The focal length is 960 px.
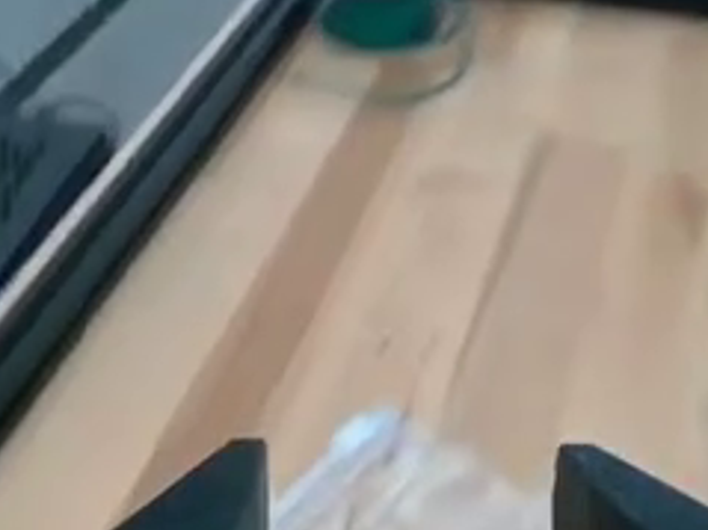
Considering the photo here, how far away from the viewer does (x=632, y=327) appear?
358 millimetres

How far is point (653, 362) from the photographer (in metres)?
0.34

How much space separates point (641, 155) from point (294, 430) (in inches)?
8.34

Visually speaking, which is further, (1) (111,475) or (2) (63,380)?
(2) (63,380)

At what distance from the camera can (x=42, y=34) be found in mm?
2086

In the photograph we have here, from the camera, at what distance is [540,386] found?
1.109 feet

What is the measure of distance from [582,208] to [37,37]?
6.223 ft

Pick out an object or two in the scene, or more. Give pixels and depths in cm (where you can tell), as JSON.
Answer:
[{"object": "dark green roll", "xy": [392, 4], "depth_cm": 49.6}, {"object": "clear bag", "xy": [354, 522]}]

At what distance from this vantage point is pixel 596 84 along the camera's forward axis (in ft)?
1.57

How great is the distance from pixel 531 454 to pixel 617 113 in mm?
206

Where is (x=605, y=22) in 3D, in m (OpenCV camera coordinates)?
(0.134, -0.128, 0.522)

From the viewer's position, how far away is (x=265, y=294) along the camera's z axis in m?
0.38

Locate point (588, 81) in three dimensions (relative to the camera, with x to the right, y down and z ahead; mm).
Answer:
(115, -90, 482)

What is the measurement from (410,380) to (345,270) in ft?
0.20

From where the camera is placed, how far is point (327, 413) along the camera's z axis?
1.088 ft

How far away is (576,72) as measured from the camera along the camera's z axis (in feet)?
1.60

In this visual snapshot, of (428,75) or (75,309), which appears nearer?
(75,309)

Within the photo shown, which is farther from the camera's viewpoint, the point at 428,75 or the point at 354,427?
the point at 428,75
